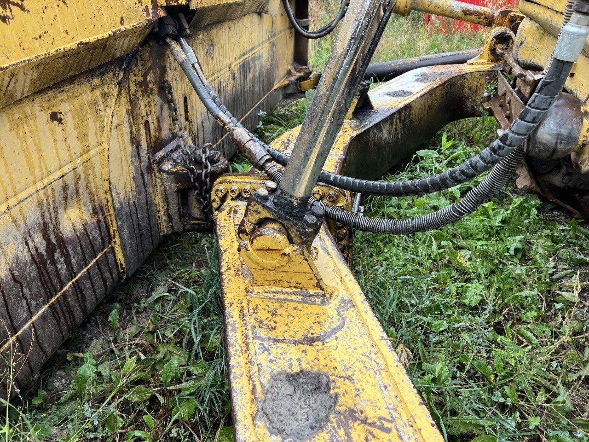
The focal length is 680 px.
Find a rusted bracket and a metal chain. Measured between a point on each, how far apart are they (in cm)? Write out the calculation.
Rusted bracket: pixel (320, 193), depth ≈ 209.0 cm
Metal chain: pixel (193, 154), depth ≈ 221.3 cm
Difference across the image ≈ 43.0 cm
Depth difference = 221.3 - 209.0 = 12.3 cm
Distance = √(difference across the image² + depth difference²) = √(43.0² + 12.3²) = 44.7 cm
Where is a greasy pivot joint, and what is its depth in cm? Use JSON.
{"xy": [274, 212], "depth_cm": 174.2}
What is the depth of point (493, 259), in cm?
249.1
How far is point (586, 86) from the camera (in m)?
2.05
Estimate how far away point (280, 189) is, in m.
1.73
